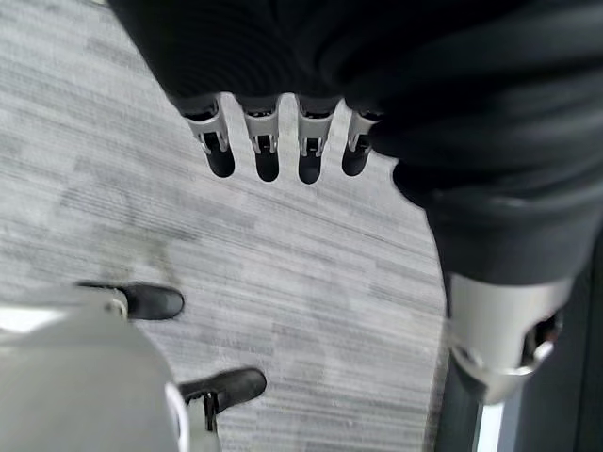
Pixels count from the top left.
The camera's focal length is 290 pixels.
1. For this image, determine the depth of the surface at (20, 427). Give it in inches. Reply in plain English.
The camera depth at the surface at (20, 427) is 4.2 inches.
2. At what distance from the camera does the surface at (491, 395) appear? Give it in inches. Reply in plain English.
From where the picture was taken, the surface at (491, 395) is about 3.5 inches away.
3. Out of the surface at (203, 219) and the surface at (325, 227), which one is the farther away? Reply in plain English.
In terms of distance to the camera, between the surface at (203, 219) and the surface at (325, 227) the larger belongs to the surface at (325, 227).
